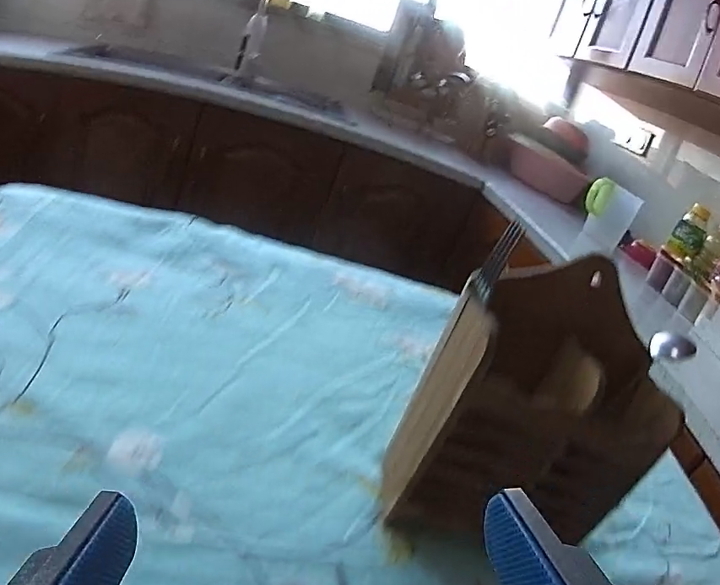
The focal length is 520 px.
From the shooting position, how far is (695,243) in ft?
3.738

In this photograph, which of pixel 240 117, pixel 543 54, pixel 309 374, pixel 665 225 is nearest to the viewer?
pixel 309 374

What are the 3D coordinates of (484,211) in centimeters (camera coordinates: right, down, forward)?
(30.8, -20.3, 125.5)

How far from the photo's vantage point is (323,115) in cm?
126.7

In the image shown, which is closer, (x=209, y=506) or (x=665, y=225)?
(x=209, y=506)

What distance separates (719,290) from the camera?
901mm

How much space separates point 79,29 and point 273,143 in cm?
91.5

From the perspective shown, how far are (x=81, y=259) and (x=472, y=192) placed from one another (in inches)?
42.34

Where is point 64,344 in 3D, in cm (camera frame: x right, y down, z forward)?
(-19.9, 3.1, 31.2)

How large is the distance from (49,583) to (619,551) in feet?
1.342

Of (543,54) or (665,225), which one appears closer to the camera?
(665,225)

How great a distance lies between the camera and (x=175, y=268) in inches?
17.98

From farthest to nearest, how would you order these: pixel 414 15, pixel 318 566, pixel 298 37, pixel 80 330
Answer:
pixel 298 37 > pixel 414 15 > pixel 80 330 > pixel 318 566

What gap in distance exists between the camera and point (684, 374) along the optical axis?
2.051 ft

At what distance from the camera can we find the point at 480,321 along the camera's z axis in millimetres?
257

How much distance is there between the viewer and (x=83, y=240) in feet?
1.428

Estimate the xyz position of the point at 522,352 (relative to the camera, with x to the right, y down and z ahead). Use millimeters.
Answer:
(96, 33, 296)

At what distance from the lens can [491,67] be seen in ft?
6.061

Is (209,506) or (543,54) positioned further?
(543,54)

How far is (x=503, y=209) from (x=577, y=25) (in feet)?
2.840

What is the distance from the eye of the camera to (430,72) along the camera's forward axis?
4.933 ft

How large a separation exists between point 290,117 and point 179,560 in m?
1.104

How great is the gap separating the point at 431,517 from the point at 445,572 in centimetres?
3.5
